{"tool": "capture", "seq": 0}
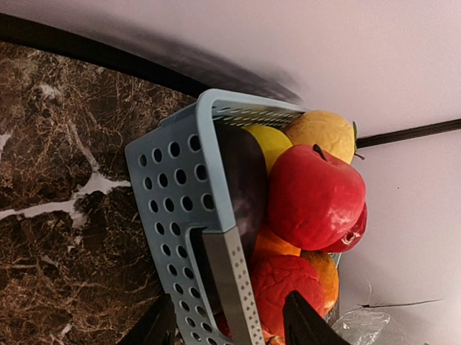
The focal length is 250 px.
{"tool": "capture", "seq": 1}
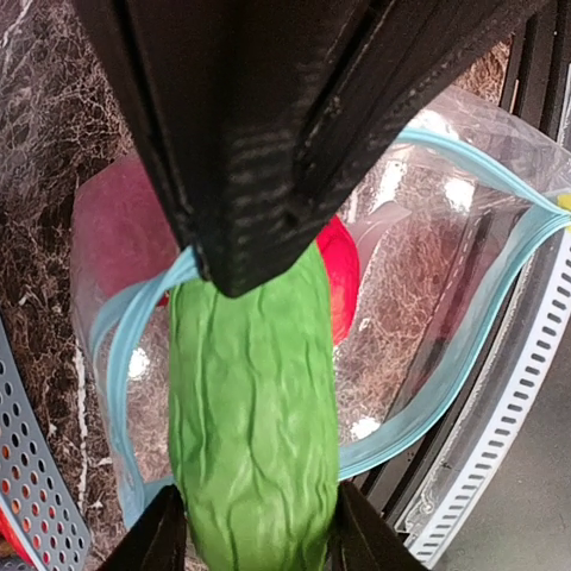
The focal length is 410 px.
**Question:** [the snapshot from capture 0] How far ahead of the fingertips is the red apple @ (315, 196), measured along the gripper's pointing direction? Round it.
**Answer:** 0.06 meters.

